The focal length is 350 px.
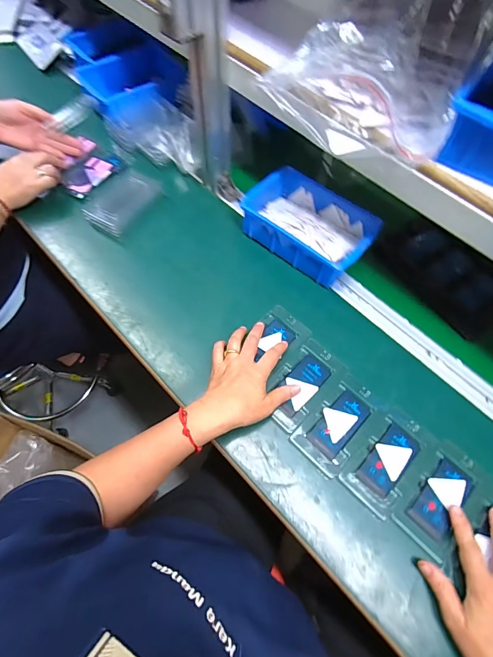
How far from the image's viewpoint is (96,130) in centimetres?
69.8

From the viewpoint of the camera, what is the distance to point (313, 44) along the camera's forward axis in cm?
38.4

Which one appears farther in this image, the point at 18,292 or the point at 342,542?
the point at 18,292

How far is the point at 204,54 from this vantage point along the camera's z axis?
18.24 inches

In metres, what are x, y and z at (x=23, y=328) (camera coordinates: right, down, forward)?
(-0.449, -0.001, 0.707)

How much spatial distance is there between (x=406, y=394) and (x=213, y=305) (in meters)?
0.378

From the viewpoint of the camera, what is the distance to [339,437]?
1.498ft

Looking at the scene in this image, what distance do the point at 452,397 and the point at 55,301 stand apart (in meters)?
0.751

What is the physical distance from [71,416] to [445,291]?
110.7 centimetres

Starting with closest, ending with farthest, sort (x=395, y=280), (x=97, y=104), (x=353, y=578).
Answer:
(x=353, y=578), (x=395, y=280), (x=97, y=104)

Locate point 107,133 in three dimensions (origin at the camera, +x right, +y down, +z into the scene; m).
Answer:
(-0.278, -0.390, 0.700)

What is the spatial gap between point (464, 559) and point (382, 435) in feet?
0.491

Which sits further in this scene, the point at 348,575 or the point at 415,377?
the point at 415,377

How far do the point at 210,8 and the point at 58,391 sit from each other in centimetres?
108.4

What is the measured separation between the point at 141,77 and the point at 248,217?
0.465 meters

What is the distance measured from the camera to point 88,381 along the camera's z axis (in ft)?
3.786

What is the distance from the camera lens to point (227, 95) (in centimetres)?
52.7

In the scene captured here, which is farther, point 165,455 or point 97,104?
point 97,104

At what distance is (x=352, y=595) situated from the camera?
391 mm

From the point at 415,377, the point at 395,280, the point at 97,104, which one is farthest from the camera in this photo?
the point at 97,104

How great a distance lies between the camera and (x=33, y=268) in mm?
739

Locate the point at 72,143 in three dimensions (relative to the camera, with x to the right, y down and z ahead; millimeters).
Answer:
(-331, -352, 669)

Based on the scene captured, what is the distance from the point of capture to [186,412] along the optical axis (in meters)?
0.418
